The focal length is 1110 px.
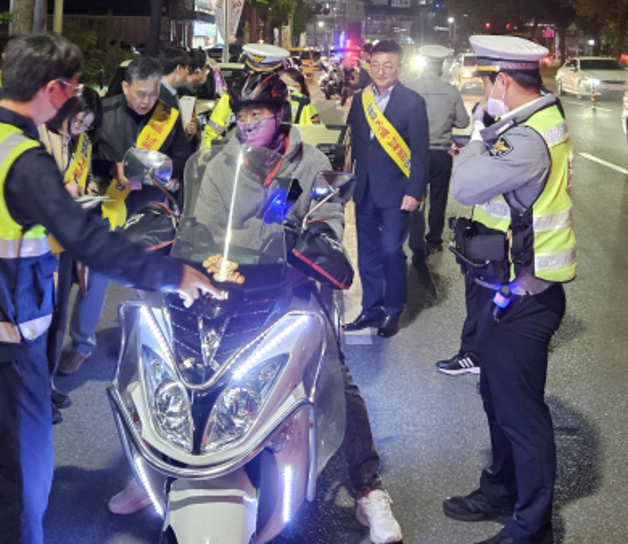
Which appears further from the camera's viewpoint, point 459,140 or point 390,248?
point 390,248

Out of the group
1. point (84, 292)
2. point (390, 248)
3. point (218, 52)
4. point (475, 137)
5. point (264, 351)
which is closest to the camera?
point (264, 351)

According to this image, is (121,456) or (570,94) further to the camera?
(570,94)

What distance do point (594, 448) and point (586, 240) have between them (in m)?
6.38

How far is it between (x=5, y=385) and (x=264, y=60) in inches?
112

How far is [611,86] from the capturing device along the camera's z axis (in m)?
37.7

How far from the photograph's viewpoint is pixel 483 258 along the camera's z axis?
4.27 meters

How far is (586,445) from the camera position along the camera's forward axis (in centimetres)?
563

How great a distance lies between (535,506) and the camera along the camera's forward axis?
164 inches

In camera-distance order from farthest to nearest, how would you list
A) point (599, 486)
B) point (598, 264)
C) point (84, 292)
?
point (598, 264) > point (84, 292) > point (599, 486)

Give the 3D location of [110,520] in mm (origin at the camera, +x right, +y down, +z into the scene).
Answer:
(-852, 1041, 4617)

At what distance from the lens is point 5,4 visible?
5367cm

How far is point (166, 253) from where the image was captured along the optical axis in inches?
168

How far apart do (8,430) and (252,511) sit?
2.62 feet

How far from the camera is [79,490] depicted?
493 centimetres

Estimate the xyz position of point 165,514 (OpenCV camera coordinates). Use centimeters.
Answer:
(-48, 78, 355)

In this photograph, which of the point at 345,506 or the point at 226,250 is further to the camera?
the point at 345,506

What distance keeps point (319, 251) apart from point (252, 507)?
1105mm

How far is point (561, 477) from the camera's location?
17.0ft

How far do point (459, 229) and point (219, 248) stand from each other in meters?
1.12

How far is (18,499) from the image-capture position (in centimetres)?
353

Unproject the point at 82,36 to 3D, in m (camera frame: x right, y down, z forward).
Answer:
(-6.05, -6.18, 29.34)

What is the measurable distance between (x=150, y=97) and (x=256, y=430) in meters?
3.88
